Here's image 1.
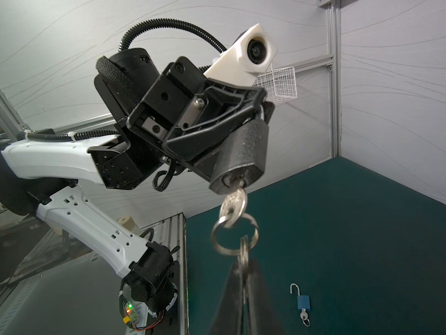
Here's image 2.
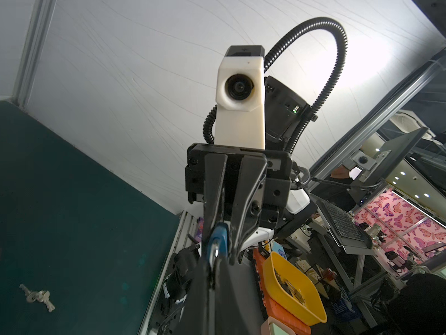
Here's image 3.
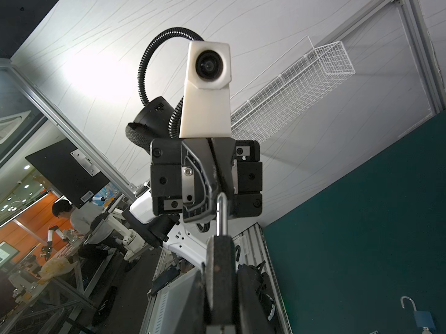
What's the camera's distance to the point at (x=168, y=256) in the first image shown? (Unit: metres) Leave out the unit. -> 0.44
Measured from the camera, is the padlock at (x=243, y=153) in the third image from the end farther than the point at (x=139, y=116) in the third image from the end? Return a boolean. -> False
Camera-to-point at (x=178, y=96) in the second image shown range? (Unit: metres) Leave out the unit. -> 0.63
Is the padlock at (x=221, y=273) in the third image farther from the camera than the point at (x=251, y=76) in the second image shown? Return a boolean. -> False
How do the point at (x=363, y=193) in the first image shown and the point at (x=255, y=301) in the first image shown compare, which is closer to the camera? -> point at (x=255, y=301) in the first image shown
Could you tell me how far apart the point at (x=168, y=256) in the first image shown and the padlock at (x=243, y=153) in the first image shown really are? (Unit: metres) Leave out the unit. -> 0.43
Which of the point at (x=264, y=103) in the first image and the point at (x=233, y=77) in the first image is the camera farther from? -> point at (x=233, y=77) in the first image
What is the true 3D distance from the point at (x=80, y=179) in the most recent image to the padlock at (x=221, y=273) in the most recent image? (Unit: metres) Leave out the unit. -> 0.88
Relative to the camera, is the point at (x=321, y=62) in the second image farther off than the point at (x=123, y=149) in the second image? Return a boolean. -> False
